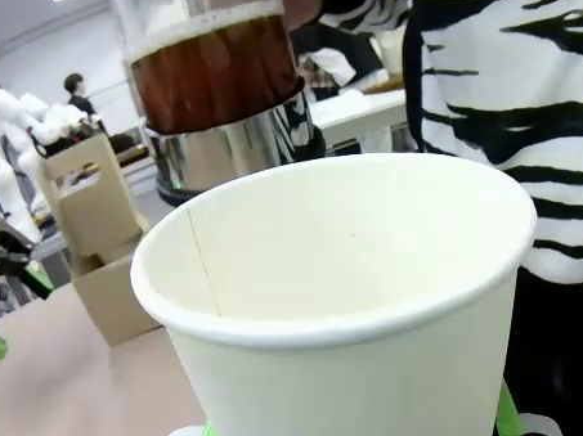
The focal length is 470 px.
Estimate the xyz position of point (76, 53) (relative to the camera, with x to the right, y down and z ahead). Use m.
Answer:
(-2.846, -2.198, 5.493)

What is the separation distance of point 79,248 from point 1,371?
214 mm

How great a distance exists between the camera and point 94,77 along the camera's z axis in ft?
18.521

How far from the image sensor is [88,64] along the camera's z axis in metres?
5.583

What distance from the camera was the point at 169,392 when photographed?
15.62 inches

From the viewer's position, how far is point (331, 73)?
2.904m

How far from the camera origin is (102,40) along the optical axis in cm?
558.9

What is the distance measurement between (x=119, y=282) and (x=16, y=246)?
12.5cm

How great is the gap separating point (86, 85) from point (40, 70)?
69.5 centimetres

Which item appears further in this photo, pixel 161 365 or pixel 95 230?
pixel 95 230

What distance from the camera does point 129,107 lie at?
587.3cm

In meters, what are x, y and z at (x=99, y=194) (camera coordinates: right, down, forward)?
(-0.239, -0.032, 0.553)

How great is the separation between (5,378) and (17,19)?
541.2 centimetres

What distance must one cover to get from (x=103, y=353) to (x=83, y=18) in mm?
6228

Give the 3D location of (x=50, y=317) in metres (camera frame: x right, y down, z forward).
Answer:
(-0.381, 0.146, 0.659)

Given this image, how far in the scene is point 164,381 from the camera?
1.363 feet

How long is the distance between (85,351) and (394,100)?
1.365 m

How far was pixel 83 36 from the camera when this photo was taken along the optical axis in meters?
5.479

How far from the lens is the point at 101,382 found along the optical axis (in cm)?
44.4
